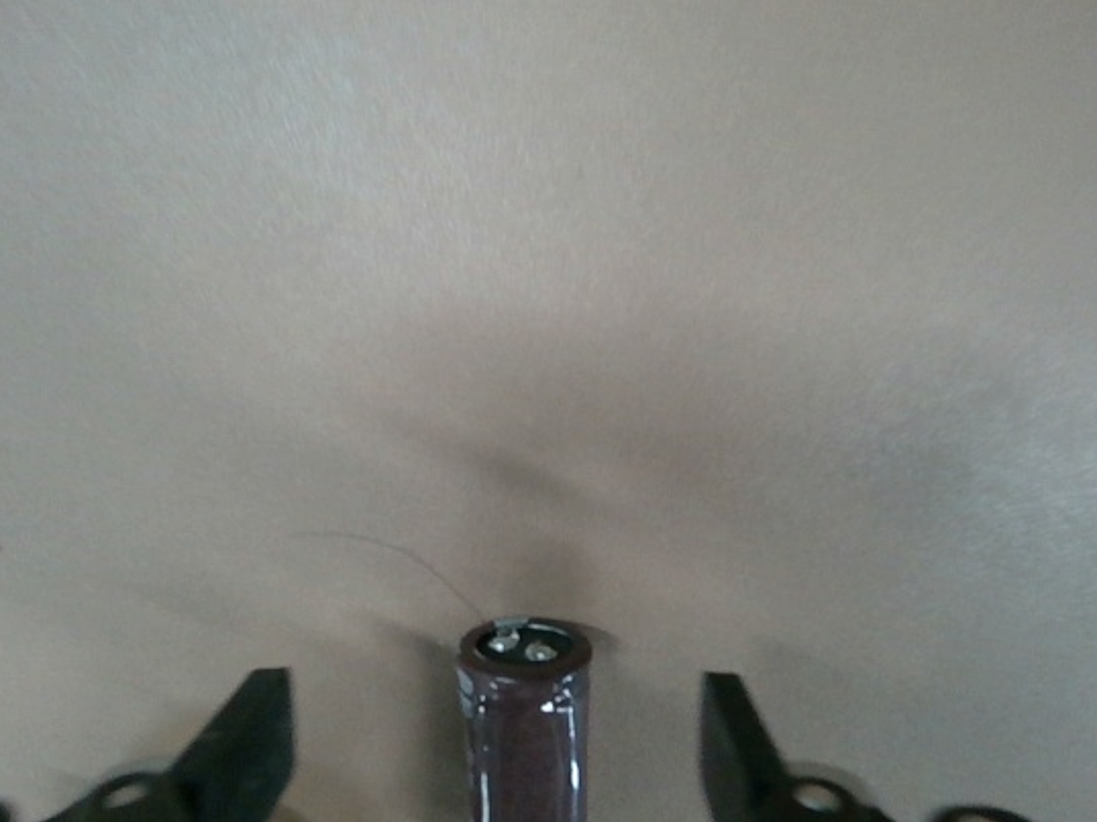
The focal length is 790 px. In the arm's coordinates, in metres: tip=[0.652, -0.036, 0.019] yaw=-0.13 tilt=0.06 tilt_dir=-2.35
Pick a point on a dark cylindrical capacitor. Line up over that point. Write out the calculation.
Dark cylindrical capacitor: pixel (525, 759)
Where the gripper would land: (496, 718)
Error right in the picture ≈ 0.005 m
Error up in the picture ≈ -0.010 m
Picture right, in the arm's axes = (cos(yaw), sin(yaw)) = (cos(-0.13), sin(-0.13)) = (0.992, -0.130)
Picture up, in the arm's axes = (-sin(yaw), cos(yaw)) = (0.130, 0.992)
Move = error right × picture right + error up × picture up = 0.005 × (0.992, -0.130) + (-0.010) × (0.130, 0.992) = (0.004, -0.011) m
New position = tip + move = (0.652, -0.036) + (0.004, -0.011) = (0.656, -0.047) m
Distance to move = √(0.004² + (-0.011)²) = 0.012 m
Lined up to begin with (within 0.02 m)? 0.012 < 0.02, so yes
